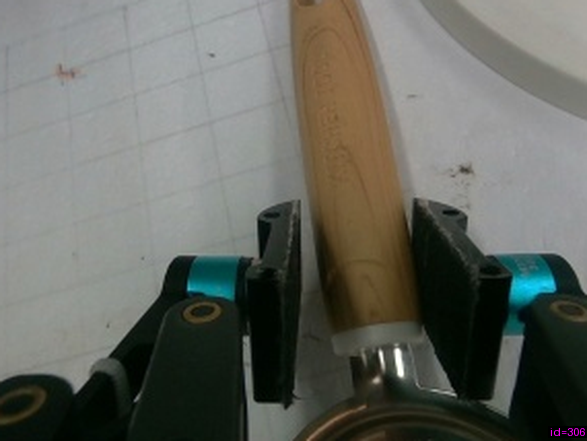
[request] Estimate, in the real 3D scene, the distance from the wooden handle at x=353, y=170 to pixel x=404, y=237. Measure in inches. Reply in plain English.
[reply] 0.8 inches or so.
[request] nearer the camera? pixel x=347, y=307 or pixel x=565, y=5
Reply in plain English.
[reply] Pixel x=347, y=307 is closer.
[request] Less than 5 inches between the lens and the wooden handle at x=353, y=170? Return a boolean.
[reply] true
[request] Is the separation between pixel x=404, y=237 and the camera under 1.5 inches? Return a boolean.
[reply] false
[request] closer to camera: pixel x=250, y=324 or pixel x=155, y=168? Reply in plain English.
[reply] Looks like pixel x=250, y=324.
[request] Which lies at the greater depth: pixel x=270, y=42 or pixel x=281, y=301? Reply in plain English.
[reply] The farther one is pixel x=270, y=42.
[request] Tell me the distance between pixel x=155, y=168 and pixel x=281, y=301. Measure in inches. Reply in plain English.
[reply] I'd say 3.4 inches.
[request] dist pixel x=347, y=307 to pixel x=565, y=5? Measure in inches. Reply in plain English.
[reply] Just about 3.9 inches.
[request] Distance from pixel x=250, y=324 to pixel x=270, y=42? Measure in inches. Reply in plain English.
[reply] About 4.1 inches, straight-line.
